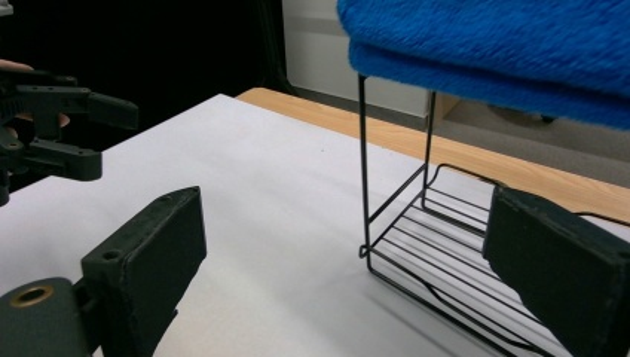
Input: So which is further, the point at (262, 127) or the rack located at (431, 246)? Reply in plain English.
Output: The point at (262, 127), I'd say.
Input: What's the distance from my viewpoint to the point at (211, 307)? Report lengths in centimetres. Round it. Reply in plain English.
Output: It's 30 centimeters away.
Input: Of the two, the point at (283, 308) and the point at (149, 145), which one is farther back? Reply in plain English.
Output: My answer is the point at (149, 145).
